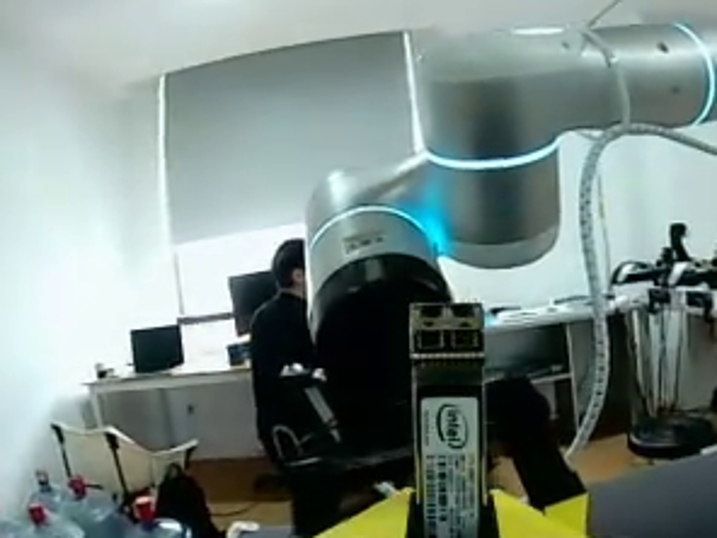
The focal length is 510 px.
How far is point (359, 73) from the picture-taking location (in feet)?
9.98

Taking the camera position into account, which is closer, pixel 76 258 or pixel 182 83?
pixel 76 258

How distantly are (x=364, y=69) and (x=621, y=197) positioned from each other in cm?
177.9

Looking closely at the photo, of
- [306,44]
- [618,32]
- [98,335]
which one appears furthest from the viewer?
[306,44]

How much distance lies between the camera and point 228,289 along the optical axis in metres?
2.84

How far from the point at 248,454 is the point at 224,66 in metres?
2.52

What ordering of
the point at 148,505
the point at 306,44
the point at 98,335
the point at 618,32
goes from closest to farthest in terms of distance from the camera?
the point at 618,32, the point at 148,505, the point at 98,335, the point at 306,44

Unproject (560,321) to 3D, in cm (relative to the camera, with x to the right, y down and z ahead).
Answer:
(101.7, 26.0, 242.4)

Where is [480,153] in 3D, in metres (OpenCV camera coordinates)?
(0.081, -0.079, 0.333)

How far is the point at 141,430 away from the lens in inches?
116.69

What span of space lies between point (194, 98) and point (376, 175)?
125.59 inches

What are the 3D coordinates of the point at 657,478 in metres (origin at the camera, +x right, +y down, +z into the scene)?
(0.373, 0.268, 0.526)

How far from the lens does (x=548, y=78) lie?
0.31 m

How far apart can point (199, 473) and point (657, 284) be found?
2.89 metres

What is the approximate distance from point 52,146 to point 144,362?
4.252 ft

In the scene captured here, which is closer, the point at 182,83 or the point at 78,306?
the point at 78,306

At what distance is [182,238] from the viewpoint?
318.6 centimetres

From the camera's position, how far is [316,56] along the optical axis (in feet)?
10.10

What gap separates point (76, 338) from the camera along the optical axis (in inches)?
98.14

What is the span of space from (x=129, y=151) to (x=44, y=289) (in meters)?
1.31

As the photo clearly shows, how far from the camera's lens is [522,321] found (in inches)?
96.91

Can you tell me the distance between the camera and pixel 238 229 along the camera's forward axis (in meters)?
3.13

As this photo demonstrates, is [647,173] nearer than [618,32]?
No
